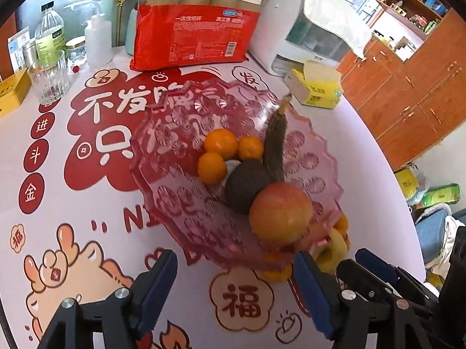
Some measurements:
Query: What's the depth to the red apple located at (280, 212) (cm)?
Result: 18.5
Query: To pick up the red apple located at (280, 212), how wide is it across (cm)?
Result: 6.1
